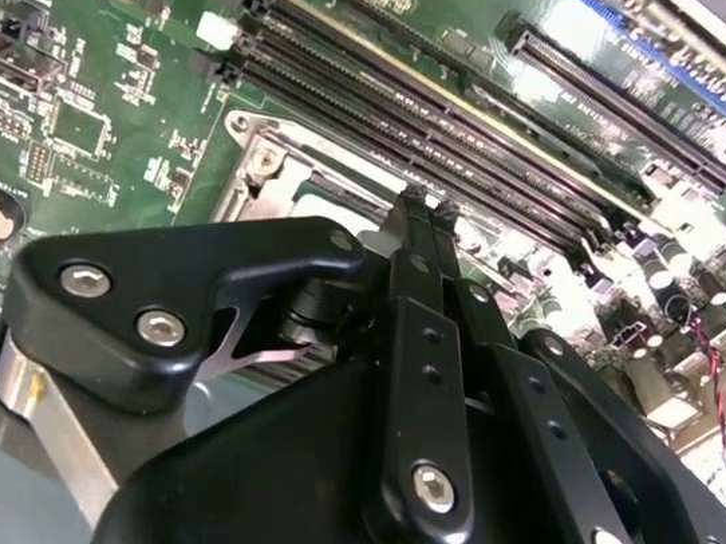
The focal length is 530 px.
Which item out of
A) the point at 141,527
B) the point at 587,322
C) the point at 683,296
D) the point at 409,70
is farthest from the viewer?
the point at 587,322

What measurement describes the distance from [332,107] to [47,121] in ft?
0.311

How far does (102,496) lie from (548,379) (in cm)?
7.0

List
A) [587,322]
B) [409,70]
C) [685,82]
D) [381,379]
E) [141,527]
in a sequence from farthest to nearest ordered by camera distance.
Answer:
[587,322] → [685,82] → [409,70] → [381,379] → [141,527]

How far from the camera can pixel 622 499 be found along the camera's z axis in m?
0.090

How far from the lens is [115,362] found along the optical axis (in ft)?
0.221

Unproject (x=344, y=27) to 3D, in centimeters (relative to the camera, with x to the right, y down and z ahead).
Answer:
(-0.4, -5.7, 12.2)

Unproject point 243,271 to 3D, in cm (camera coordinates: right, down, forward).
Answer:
(-2.0, 0.0, 9.1)

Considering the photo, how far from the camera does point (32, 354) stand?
72 mm

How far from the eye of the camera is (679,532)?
0.079 metres

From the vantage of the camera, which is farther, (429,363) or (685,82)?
(685,82)

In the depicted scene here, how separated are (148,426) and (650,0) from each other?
0.323ft

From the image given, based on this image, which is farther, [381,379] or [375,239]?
[375,239]

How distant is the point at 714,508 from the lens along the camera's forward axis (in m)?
0.085

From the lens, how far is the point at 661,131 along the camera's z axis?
158mm

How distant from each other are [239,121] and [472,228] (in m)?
0.089

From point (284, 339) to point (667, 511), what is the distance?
0.240ft

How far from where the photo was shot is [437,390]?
0.079 m

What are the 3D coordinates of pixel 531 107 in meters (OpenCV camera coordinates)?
(0.053, -0.052, 0.165)

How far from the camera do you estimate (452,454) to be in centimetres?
6.8

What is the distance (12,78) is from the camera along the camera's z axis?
0.500 feet

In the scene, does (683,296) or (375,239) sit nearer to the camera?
(375,239)

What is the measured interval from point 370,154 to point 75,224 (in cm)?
11.4
